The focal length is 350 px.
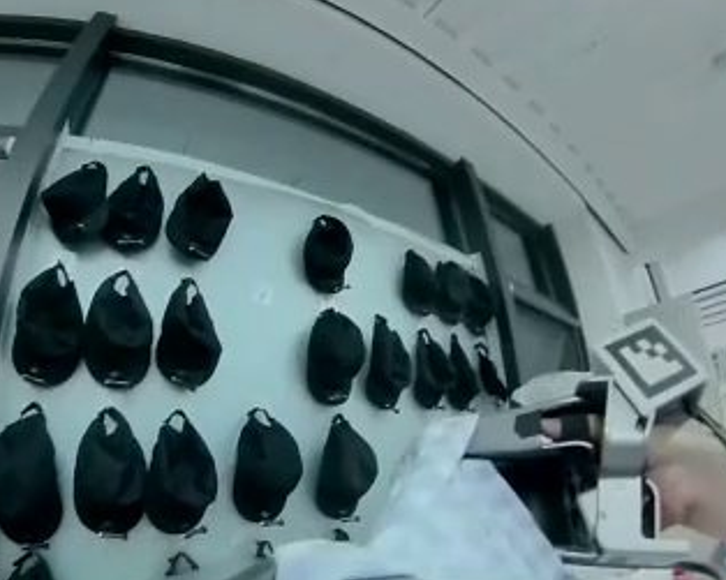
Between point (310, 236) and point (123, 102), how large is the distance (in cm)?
82.2

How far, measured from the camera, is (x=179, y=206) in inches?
32.22

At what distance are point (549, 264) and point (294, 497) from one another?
2259mm

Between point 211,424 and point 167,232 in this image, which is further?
point 167,232

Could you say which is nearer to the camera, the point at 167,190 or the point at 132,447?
the point at 132,447

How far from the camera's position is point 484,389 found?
1.317 meters

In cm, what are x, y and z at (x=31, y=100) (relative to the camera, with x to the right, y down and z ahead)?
(-101.6, -71.9, 82.0)

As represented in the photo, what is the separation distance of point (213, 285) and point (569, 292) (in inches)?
85.10

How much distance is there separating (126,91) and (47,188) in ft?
2.030

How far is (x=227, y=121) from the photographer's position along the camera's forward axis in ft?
4.080

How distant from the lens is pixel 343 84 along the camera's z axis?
144.3 cm

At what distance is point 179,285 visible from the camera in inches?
30.59

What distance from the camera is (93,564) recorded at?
1.308ft

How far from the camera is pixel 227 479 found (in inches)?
25.53

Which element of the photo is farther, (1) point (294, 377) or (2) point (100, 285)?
(1) point (294, 377)

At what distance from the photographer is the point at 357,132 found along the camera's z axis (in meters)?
1.599

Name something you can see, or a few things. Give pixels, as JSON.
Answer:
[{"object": "cloth", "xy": [449, 525]}]

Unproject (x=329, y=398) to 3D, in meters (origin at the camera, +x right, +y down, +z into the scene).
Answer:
(-0.082, 0.281, 0.877)
